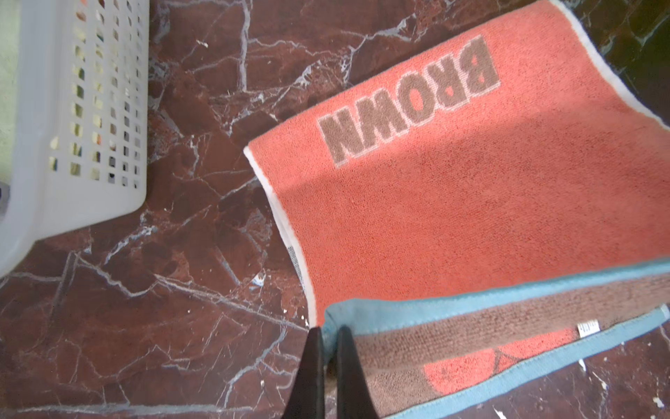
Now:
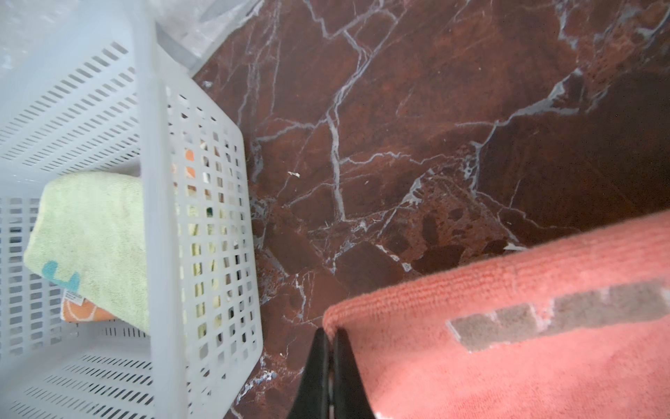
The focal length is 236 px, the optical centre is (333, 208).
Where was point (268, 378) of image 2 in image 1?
[147, 233]
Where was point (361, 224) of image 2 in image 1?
[260, 96]
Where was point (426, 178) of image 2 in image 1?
[315, 67]
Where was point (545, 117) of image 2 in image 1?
[393, 39]
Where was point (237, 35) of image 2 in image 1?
out of view
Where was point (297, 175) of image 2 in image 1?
[206, 45]
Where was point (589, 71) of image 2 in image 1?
[419, 17]
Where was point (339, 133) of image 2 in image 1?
[250, 16]
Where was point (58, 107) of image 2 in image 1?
out of view
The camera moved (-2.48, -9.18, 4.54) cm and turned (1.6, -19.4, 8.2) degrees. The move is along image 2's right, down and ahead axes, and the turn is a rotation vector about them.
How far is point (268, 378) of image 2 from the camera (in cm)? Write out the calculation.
Match in image 1: (147, 233)
Lens distortion: small, but non-square pixels can throw off triangulation
Depth: about 20.2 cm
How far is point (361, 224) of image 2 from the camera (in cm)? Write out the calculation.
Match in image 1: (260, 96)
Lens distortion: small, but non-square pixels can throw off triangulation
Depth: about 17.5 cm
